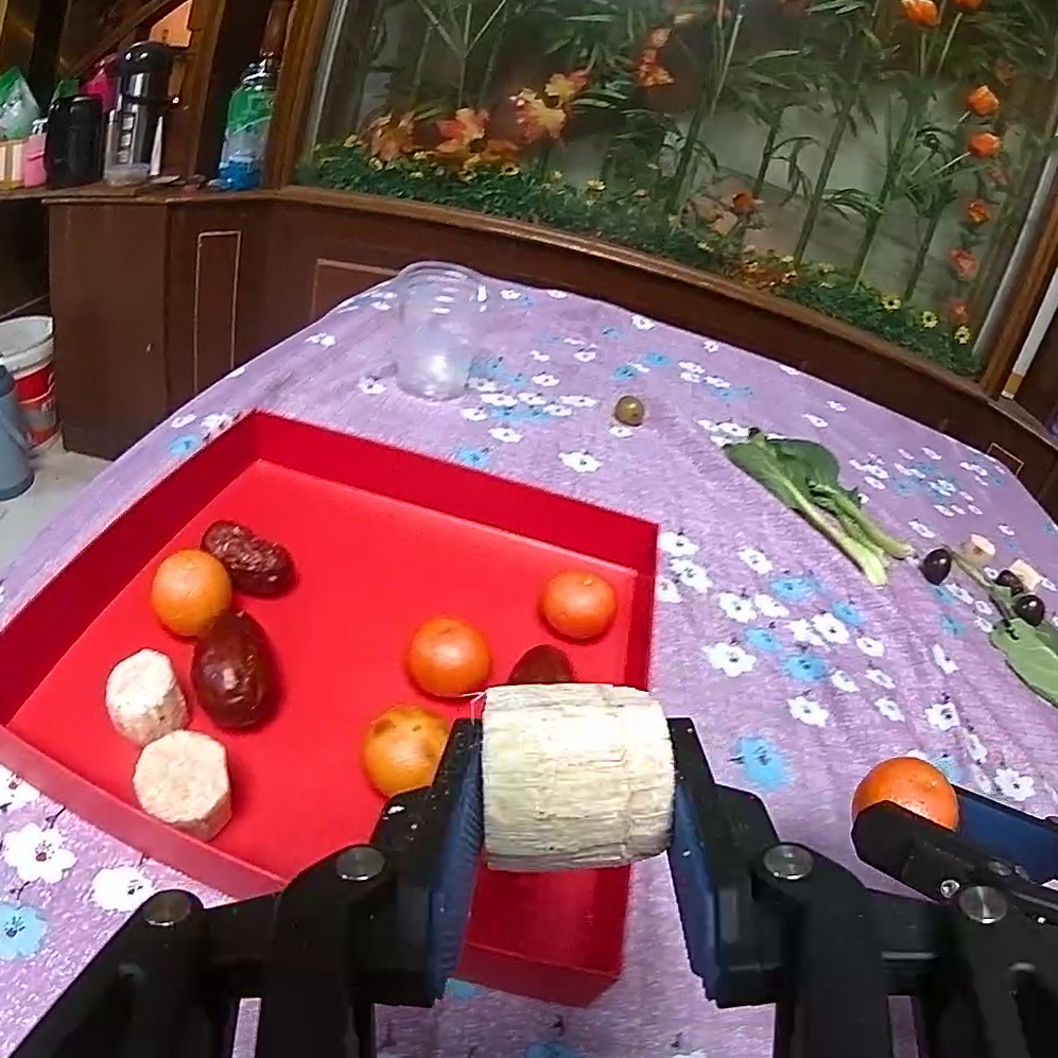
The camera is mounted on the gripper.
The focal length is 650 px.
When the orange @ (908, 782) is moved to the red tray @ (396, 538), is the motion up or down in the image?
Up

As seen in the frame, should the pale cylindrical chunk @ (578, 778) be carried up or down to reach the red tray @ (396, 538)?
Up

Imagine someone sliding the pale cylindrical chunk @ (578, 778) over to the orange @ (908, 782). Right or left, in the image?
Right

